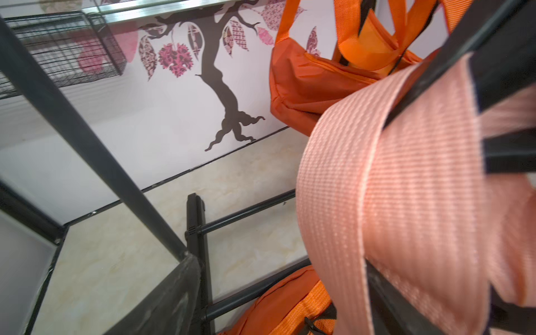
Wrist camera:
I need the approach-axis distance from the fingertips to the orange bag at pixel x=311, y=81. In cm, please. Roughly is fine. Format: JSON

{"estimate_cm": 27}

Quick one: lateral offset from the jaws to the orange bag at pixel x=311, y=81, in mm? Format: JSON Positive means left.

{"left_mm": -70}

